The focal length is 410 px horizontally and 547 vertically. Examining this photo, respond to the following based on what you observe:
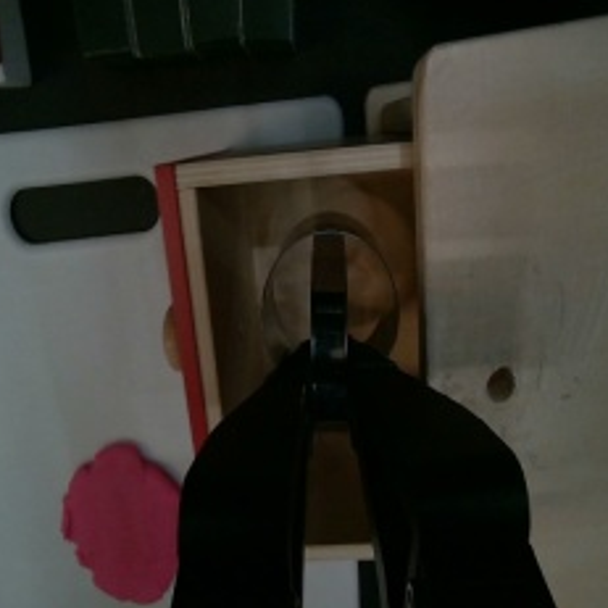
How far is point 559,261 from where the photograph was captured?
0.112 metres

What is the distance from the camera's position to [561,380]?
120 mm

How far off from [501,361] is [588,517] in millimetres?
53

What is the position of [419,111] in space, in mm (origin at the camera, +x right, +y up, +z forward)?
(29, 37, 105)

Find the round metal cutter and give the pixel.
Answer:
(325, 275)

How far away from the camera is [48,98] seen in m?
0.209

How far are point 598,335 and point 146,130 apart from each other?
0.205m

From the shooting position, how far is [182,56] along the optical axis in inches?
7.20

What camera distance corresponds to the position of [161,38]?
0.173m

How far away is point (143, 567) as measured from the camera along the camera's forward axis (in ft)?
0.874

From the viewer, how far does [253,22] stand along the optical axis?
173mm

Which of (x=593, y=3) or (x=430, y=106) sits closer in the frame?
(x=430, y=106)

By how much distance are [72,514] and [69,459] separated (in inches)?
1.16

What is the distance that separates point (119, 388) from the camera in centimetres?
24.0

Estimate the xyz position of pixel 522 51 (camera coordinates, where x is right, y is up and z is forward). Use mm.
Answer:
(53, 46, 101)

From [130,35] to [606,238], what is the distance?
0.181 meters

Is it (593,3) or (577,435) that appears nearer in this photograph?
(577,435)

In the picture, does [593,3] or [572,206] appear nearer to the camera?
[572,206]
